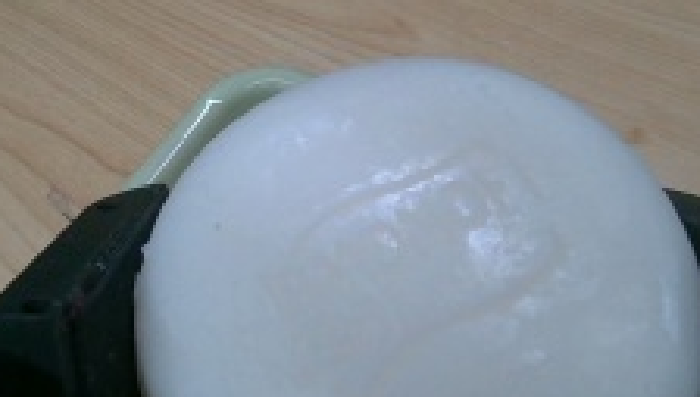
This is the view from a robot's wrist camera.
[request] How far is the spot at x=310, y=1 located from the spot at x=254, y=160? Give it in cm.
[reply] Just about 17.3 centimeters.
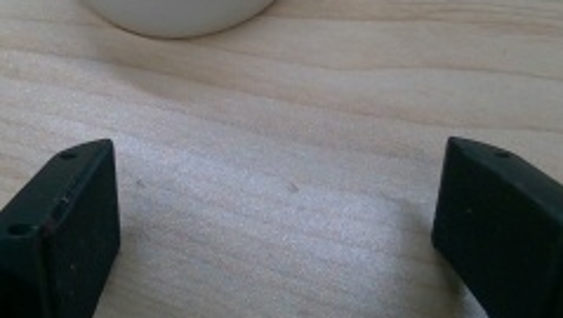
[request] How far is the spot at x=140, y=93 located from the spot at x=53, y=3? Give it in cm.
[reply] Just about 4.0 centimeters.
